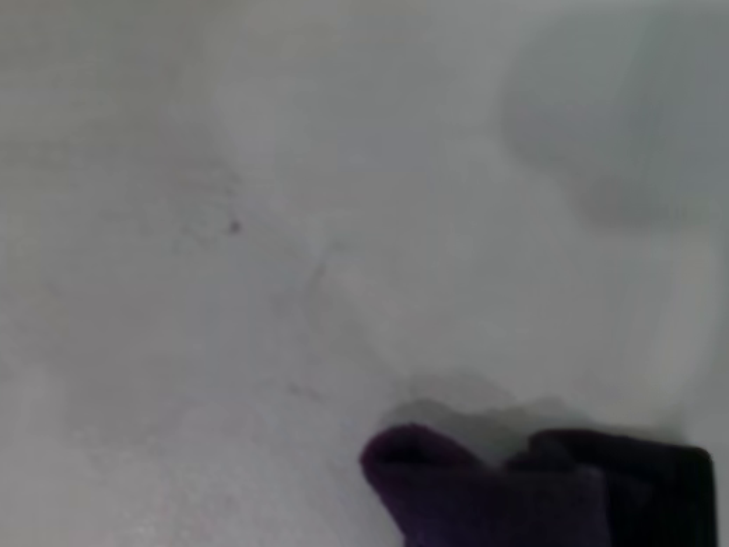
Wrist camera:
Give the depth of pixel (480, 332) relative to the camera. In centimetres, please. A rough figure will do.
The depth is 22 cm.
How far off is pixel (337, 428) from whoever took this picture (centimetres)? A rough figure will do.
Looks like 21 cm.
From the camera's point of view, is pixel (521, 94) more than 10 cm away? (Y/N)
Y
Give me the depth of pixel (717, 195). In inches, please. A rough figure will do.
That's 9 in.
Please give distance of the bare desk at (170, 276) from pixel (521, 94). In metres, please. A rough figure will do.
Roughly 0.11 m in a straight line.
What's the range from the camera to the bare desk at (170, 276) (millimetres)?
I'd say 212 mm.
